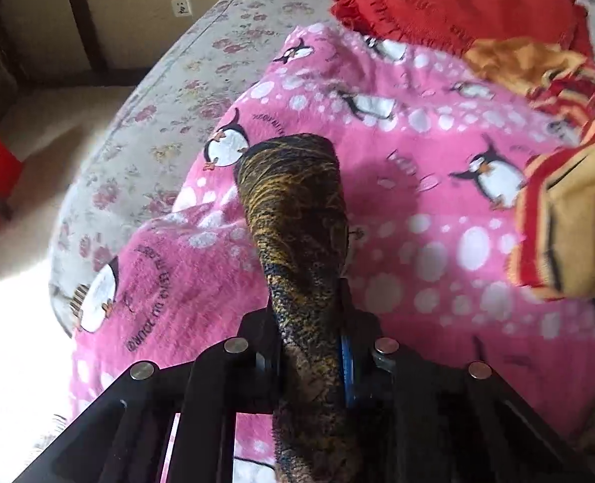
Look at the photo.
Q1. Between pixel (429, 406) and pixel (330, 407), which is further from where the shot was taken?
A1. Farther: pixel (330, 407)

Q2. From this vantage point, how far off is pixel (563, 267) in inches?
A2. Around 4.2 inches.

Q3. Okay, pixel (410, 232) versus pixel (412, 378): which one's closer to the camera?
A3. It looks like pixel (412, 378) is nearer.

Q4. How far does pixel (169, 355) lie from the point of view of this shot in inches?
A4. It's roughly 4.3 inches from the lens.

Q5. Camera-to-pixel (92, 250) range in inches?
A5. It's about 8.1 inches away.

